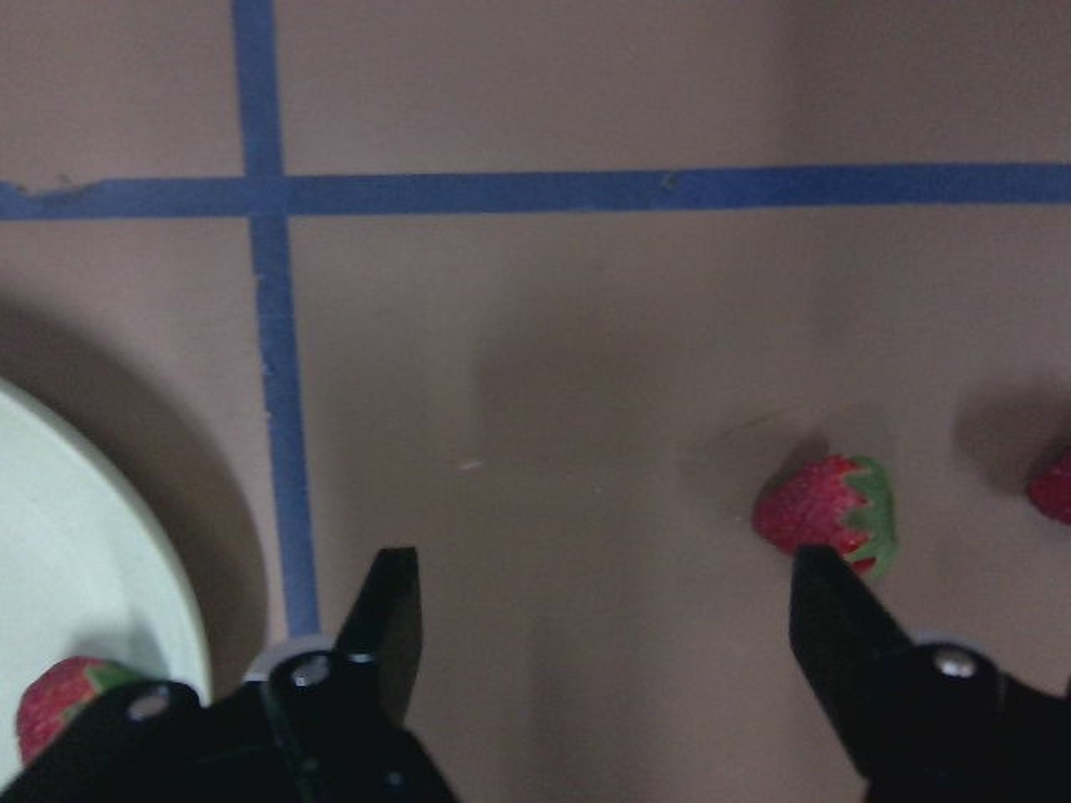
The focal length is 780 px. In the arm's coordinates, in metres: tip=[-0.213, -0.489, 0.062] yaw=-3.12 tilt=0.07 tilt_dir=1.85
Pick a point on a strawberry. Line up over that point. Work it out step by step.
Strawberry: at (834, 502)
Spot straight below the gripper: (590, 481)
Error right in the picture ≈ 0.058 m
Error up in the picture ≈ 0.003 m
Picture right, in the arm's axes = (cos(yaw), sin(yaw)) = (cos(-3.12), sin(-3.12)) = (-1.000, -0.022)
Picture up, in the arm's axes = (-sin(yaw), cos(yaw)) = (0.022, -1.000)
Move = error right × picture right + error up × picture up = 0.058 × (-1.000, -0.022) + 0.003 × (0.022, -1.000) = (-0.058, -0.004) m
Goal = tip + move = (-0.213, -0.489) + (-0.058, -0.004) = (-0.271, -0.493) m
Distance to move = √((-0.058)² + (-0.004)²) = 0.058 m
Lined up already (within 0.02 m)? 0.058 ≥ 0.02, so no
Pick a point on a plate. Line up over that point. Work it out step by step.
Plate: at (94, 584)
Spot straight below the gripper: (590, 481)
Error right in the picture ≈ -0.138 m
Error up in the picture ≈ -0.024 m
Picture right, in the arm's axes = (cos(yaw), sin(yaw)) = (cos(-3.12), sin(-3.12)) = (-1.000, -0.022)
Picture up, in the arm's axes = (-sin(yaw), cos(yaw)) = (0.022, -1.000)
Move = error right × picture right + error up × picture up = -0.138 × (-1.000, -0.022) + (-0.024) × (0.022, -1.000) = (0.137, 0.027) m
Goal = tip + move = (-0.213, -0.489) + (0.137, 0.027) = (-0.076, -0.462) m
Distance to move = √(0.137² + 0.027²) = 0.140 m
Lined up already (within 0.02 m)? 0.140 ≥ 0.02, so no
